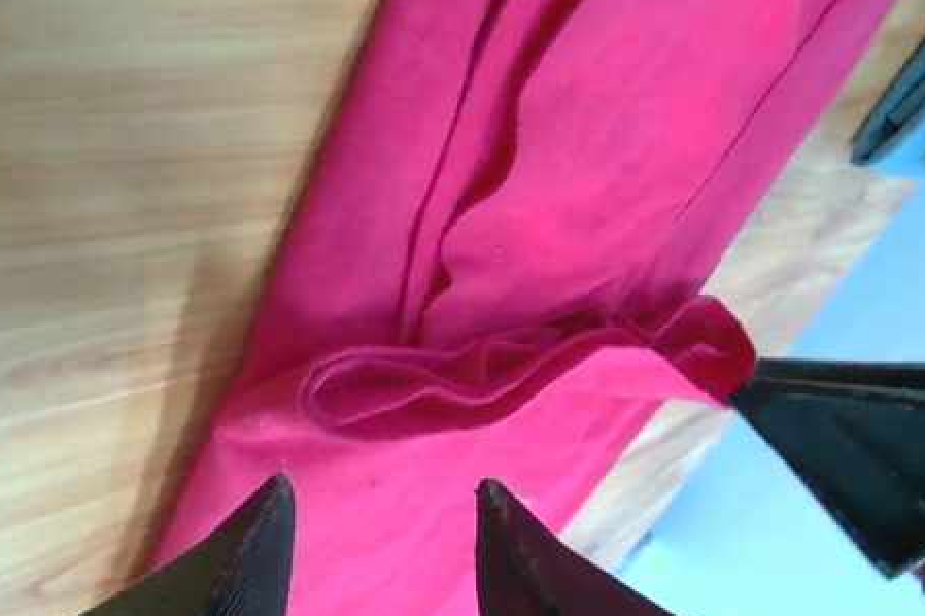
lateral move to align with the pink cloth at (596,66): 0.048 m to the right
the pink cloth approach depth from the jaw tips: 0.091 m
